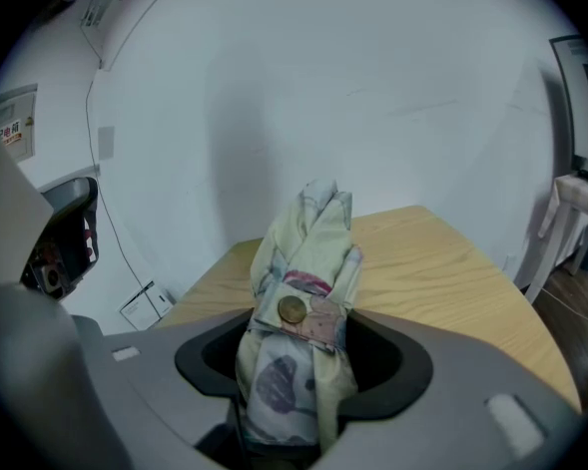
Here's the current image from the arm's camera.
Q1. Please determine how far apart pixel (x=262, y=235) and pixel (x=261, y=186) are.
A: 156.1 centimetres
B: 34.7 centimetres
C: 16.4 centimetres
D: 73.6 centimetres
A1. C

Q2. Find the depth of pixel (x=424, y=152).
A: 55.4 centimetres
B: 119.3 centimetres
C: 25.7 centimetres
A2. C

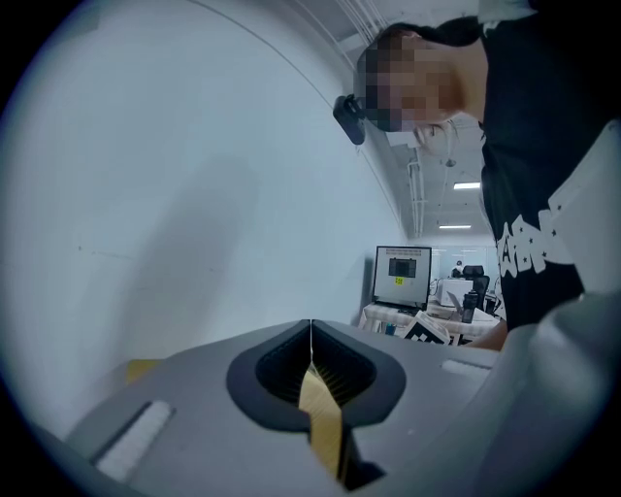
Q3. Please determine how far apart pixel (x=224, y=280) and the monitor @ (x=403, y=276) are.
A: 109.8 centimetres
B: 227.2 centimetres
A3. A

Q4. Find the depth of the monitor @ (x=403, y=276).
A: 172.5 centimetres
B: 53.0 centimetres
C: 311.1 centimetres
D: 95.7 centimetres
A4. D

